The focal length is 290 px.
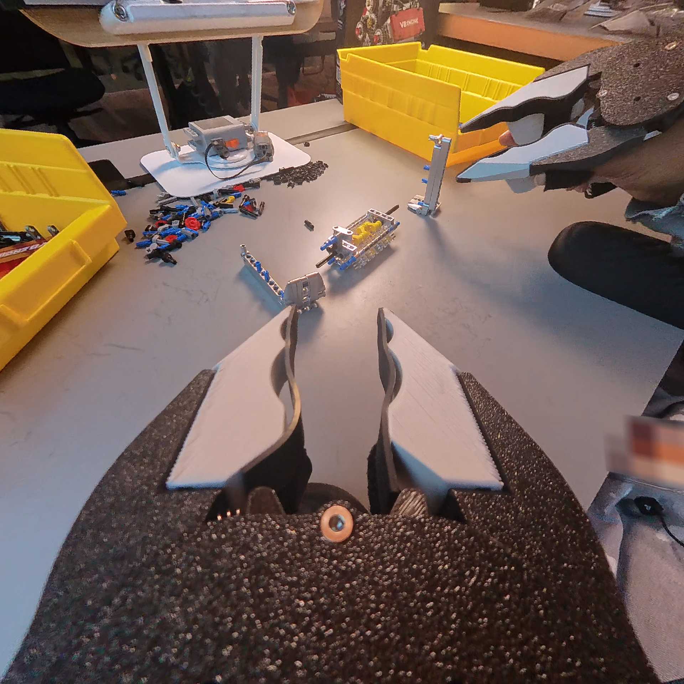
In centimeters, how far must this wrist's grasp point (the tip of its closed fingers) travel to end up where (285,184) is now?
35.1

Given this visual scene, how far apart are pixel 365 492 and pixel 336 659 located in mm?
153

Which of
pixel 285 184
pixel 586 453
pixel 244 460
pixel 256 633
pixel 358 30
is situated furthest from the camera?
pixel 358 30

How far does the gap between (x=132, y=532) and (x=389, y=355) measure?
8.4cm

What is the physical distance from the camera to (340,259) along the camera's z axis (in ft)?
0.977

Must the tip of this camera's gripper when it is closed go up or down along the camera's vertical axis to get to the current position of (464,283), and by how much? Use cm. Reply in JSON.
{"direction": "up", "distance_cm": 4.7}

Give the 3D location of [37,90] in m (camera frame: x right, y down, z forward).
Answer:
(-1.393, -1.152, 1.313)

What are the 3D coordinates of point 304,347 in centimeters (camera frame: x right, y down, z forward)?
(-3.2, 0.4, 24.6)

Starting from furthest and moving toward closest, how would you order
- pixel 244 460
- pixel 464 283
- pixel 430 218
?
1. pixel 430 218
2. pixel 464 283
3. pixel 244 460

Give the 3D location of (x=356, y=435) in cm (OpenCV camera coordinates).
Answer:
(1.0, 6.6, 20.2)

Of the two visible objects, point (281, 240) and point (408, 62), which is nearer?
point (281, 240)

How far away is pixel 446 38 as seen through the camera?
0.626 metres

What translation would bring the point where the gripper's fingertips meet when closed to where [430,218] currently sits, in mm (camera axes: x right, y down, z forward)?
(117, -148, 226)

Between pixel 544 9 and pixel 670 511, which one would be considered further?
pixel 544 9

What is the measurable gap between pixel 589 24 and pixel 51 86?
2079 mm

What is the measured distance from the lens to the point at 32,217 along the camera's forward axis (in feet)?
0.965

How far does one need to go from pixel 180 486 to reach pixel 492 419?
7.8cm

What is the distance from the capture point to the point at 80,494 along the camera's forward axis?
0.174m

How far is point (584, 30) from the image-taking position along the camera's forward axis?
501mm

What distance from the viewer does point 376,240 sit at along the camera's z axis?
1.016 ft

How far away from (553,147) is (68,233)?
421mm

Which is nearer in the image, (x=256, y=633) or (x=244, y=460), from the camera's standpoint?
(x=256, y=633)

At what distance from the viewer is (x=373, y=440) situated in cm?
20.1

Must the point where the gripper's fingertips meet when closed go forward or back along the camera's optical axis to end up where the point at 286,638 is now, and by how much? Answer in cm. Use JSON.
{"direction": "back", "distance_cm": 11.3}

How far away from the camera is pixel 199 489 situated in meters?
0.062

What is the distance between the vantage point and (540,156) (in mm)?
250
